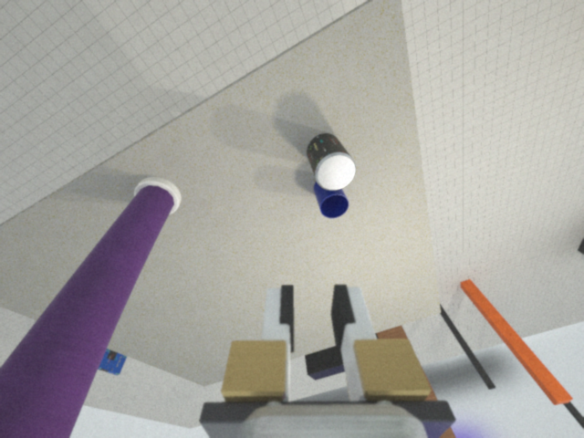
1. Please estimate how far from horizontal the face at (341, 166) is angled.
around 0 deg
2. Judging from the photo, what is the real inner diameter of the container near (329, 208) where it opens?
around 61 mm
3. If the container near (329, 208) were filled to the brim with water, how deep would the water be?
around 75 mm
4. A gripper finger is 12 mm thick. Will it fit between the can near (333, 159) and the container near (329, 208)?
yep
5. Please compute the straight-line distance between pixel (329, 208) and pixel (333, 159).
around 165 mm
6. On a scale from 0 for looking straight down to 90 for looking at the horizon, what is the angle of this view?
around 38 deg
